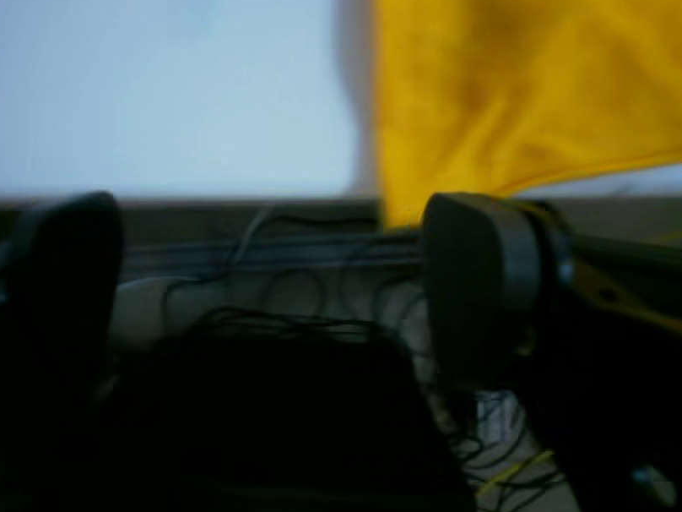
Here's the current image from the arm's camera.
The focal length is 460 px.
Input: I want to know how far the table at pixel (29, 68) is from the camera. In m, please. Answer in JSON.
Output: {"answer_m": 0.14}
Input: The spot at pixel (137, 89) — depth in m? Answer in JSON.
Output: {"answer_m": 0.14}
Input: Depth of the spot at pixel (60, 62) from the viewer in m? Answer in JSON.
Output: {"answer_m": 0.14}
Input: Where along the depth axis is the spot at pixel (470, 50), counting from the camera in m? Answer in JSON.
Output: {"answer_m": 0.15}
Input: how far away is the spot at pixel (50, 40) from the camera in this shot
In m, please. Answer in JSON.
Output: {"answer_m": 0.14}
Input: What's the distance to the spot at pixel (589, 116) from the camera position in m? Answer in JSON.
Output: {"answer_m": 0.15}
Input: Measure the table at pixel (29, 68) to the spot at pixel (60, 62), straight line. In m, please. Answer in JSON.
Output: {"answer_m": 0.01}
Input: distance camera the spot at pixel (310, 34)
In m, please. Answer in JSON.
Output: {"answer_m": 0.14}
